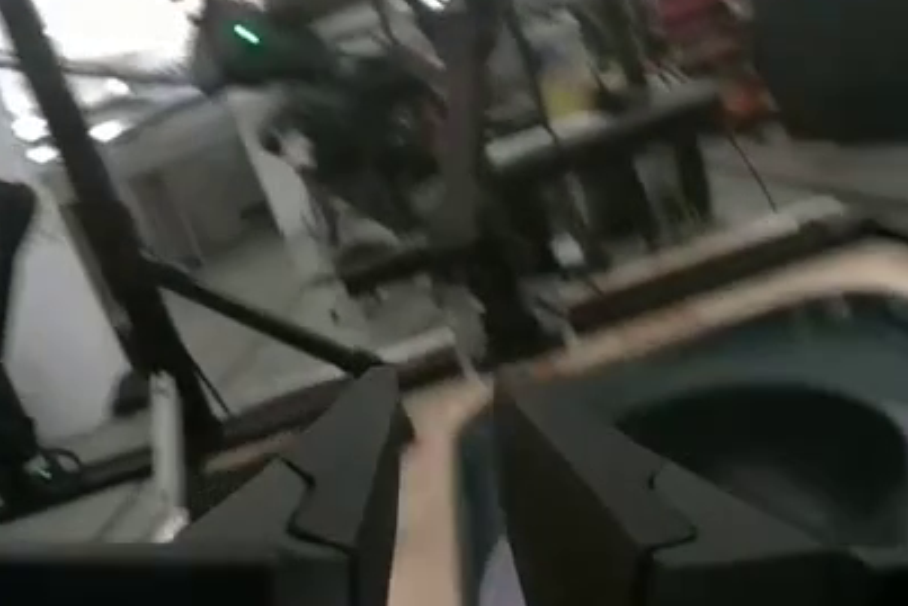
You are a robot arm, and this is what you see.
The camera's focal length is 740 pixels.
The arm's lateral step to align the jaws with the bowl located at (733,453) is 16.8 cm right.
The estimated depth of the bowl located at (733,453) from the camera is 36.3 cm.
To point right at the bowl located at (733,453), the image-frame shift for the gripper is down.
